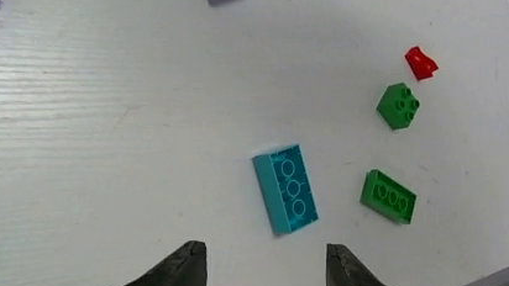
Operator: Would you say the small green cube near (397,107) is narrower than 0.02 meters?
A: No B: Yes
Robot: A
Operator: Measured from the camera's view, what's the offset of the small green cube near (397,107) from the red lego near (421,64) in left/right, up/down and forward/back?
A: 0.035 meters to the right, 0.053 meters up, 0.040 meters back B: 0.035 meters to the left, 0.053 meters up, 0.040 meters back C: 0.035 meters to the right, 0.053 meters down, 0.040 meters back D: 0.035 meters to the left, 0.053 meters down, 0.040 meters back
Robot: D
